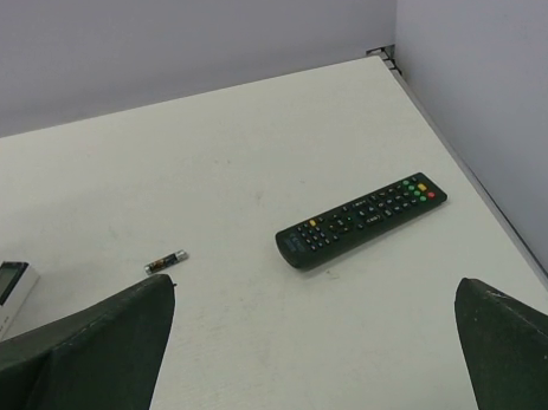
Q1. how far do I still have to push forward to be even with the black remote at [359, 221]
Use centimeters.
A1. 22.6

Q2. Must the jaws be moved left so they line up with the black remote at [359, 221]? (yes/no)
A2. no

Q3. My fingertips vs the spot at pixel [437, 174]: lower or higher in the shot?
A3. lower

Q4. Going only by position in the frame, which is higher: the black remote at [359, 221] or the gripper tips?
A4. the black remote at [359, 221]

